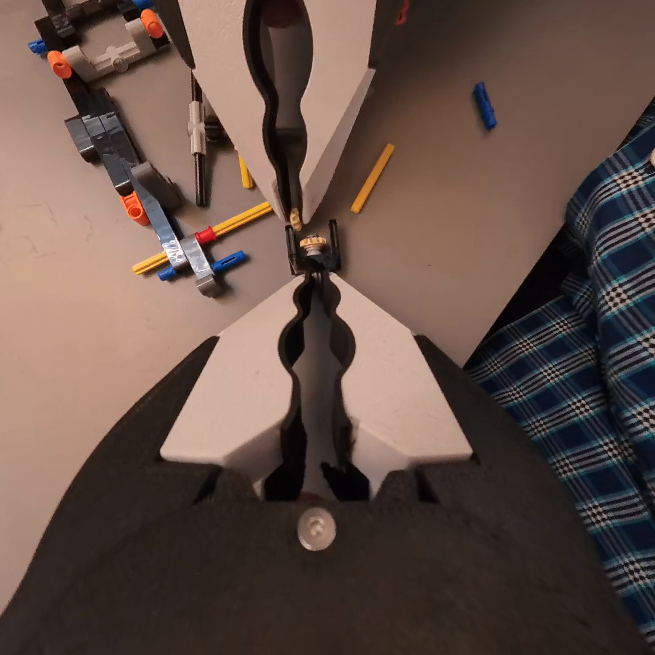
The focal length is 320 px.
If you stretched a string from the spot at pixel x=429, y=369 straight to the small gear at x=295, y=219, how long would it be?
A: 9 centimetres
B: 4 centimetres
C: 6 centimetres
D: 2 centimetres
A
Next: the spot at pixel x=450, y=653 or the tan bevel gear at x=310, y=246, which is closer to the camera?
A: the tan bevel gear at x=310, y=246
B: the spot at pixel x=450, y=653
B
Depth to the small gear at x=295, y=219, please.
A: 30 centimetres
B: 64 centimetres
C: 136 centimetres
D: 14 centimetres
D
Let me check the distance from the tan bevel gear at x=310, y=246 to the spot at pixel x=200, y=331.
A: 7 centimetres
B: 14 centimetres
A
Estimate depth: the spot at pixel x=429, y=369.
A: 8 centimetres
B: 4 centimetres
A
